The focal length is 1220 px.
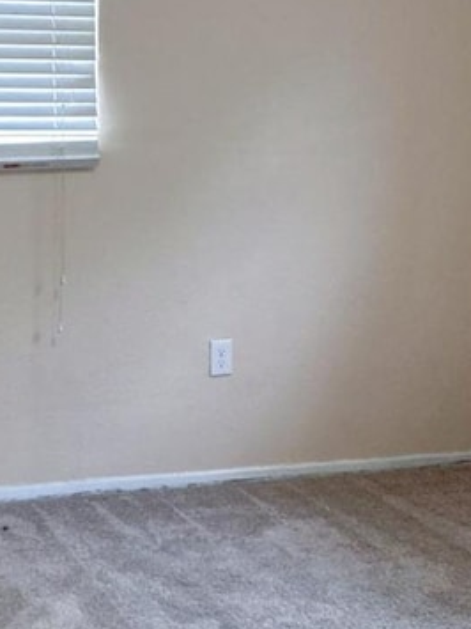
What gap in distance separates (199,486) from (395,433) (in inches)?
30.1

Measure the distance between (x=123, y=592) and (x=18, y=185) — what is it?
1288 mm

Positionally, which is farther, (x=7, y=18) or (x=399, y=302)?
(x=399, y=302)

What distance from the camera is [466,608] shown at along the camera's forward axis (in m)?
3.26

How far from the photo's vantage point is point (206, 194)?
13.1 feet

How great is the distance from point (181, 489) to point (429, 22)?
1.78 metres

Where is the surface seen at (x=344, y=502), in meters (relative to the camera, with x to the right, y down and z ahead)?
(0.34, 0.60, 4.01)

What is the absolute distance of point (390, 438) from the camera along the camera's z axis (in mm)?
4397

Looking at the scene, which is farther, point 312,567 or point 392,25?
point 392,25

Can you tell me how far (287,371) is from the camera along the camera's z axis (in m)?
4.20

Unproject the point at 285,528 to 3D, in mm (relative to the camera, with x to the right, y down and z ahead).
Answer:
(147, 637, 3749)

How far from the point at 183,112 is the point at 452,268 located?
1.14m

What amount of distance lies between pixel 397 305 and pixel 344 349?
9.7 inches

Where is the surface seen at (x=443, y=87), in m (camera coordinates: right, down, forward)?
(0.72, -0.78, 4.24)

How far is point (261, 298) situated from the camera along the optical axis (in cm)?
411

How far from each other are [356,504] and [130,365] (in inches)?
33.3

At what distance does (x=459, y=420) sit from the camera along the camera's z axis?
449cm

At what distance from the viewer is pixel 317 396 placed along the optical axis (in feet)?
14.0

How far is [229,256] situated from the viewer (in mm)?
4046

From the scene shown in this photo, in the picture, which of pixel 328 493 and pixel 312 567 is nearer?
pixel 312 567

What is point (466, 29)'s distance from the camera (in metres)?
4.24
